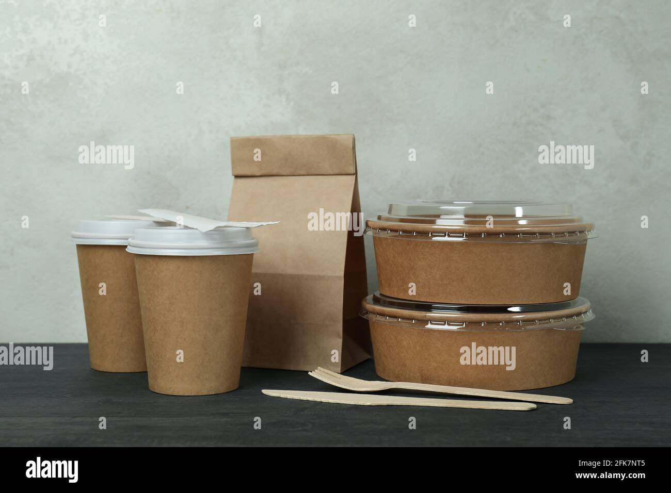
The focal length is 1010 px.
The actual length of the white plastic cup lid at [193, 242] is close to 79 mm.
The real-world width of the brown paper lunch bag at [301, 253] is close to 76 mm.
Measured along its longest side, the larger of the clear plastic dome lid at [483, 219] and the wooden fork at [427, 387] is the wooden fork.
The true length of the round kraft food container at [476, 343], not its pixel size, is 132 mm.
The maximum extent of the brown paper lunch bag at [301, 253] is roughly 163 mm.
